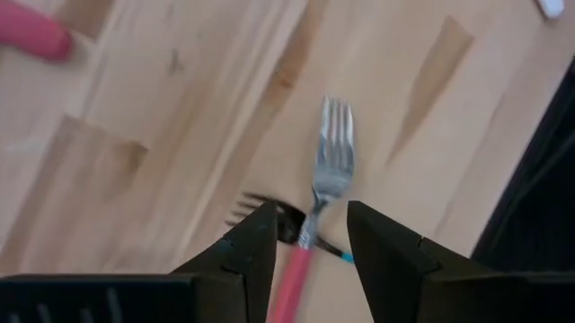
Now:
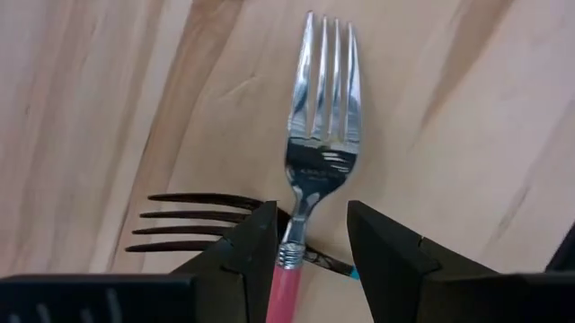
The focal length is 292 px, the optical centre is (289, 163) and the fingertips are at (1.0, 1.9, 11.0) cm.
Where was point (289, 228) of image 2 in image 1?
[307, 221]
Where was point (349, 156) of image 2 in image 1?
[347, 177]
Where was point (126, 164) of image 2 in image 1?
[213, 178]
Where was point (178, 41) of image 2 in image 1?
[253, 108]
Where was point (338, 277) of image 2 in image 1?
[335, 259]
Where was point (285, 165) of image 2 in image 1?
[310, 180]
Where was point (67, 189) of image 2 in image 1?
[175, 194]
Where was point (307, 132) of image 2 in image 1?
[325, 162]
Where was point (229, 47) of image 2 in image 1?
[281, 111]
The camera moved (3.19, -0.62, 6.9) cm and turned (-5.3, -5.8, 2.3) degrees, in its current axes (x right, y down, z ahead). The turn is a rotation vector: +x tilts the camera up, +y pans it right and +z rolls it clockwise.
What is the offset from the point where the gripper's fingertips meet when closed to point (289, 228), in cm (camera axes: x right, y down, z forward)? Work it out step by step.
Same point in image 1: (307, 221)
Lens distortion: small
Without the rotation = (307, 221) rotated by (5.3, 5.8, -2.3) degrees = (338, 192)
Shift in x = 338 - 289 = 49 px
Pixels from centre = 338 - 289 = 49 px
Depth = (focal length * move right - pixels from centre * move ahead) / shift = (292 * 3.19 - 49 * 6.9) / 49 = (931.48 - 338.1) / 49 = 593.38 / 49 = 12.1 cm
Right of the camera = (x - centre x) * depth / focal length = (289 - 289) * 12.1 / 292 = 0.0 cm
Down from the camera = (y - centre y) * depth / focal length = (228 - 163) * 12.1 / 292 = 2.7 cm
Offset = (right, down, depth) - fingertips = (0.0, 2.7, 12.1) - (1.0, 1.9, 11.0) = (-1.0, 0.8, 1.1) cm
Between the fingers? maybe
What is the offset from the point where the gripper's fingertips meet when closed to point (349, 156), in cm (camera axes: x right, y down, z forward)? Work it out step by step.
Same point in image 1: (347, 177)
Lens distortion: small
Without the rotation = (347, 177) rotated by (5.3, 5.8, -2.3) degrees = (378, 147)
Shift in x = 378 - 349 = 29 px
Pixels from centre = 378 - 289 = 89 px
Depth = (focal length * move right - pixels from centre * move ahead) / shift = (292 * 3.19 - 89 * 6.9) / 29 = (931.48 - 614.1) / 29 = 317.38 / 29 = 10.9 cm
Right of the camera = (x - centre x) * depth / focal length = (349 - 289) * 10.9 / 292 = 2.2 cm
Down from the camera = (y - centre y) * depth / focal length = (156 - 163) * 10.9 / 292 = -0.3 cm
Offset = (right, down, depth) - fingertips = (2.2, -0.3, 10.9) - (1.0, 1.9, 11.0) = (1.2, -2.2, -0.1) cm
Between the fingers? no
